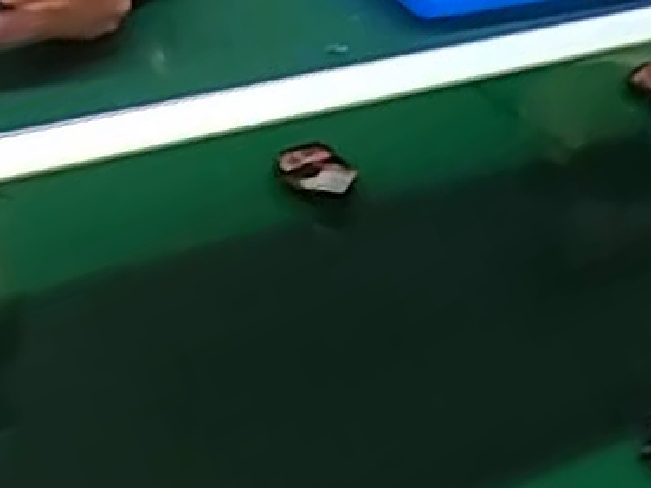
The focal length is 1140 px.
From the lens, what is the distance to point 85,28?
0.723 metres

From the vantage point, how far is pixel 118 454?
4.140 ft

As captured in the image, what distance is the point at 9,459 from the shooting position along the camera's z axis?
3.932 ft

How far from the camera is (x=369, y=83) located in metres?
0.758

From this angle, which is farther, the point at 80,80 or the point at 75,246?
the point at 75,246

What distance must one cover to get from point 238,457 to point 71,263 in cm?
29.6

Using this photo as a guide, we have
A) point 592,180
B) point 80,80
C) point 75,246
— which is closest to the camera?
point 80,80

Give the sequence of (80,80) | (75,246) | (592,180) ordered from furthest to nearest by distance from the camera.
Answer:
(592,180) > (75,246) > (80,80)

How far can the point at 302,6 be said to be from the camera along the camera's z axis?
0.852 m

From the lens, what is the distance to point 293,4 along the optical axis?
0.851 metres

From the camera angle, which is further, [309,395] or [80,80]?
[309,395]

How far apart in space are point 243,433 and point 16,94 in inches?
26.99

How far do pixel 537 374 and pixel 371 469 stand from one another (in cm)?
22.9

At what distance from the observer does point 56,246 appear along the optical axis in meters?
1.200

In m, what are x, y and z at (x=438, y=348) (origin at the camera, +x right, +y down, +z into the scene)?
(0.136, 0.126, 1.360)

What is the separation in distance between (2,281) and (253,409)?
32.3 centimetres

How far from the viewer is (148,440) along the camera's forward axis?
1.276 m

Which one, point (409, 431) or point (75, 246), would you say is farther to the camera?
point (409, 431)

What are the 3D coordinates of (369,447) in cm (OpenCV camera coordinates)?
(5.3, 24.2, 135.5)

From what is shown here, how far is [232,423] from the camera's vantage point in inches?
51.84

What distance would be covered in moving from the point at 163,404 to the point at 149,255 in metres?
0.174

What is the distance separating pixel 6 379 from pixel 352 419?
1.314 feet

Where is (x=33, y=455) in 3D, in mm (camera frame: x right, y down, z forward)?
(-306, 223, 1219)
